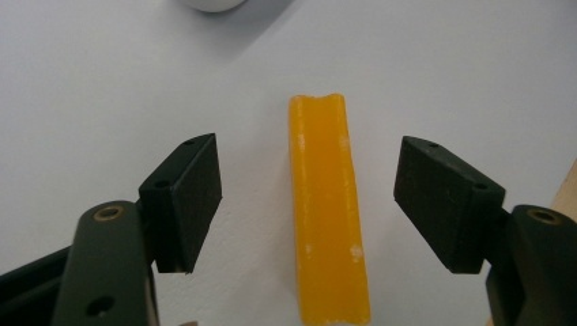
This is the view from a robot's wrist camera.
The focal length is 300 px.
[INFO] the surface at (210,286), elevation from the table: 0 centimetres
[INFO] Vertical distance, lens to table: 20 centimetres
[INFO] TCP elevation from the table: 10 centimetres
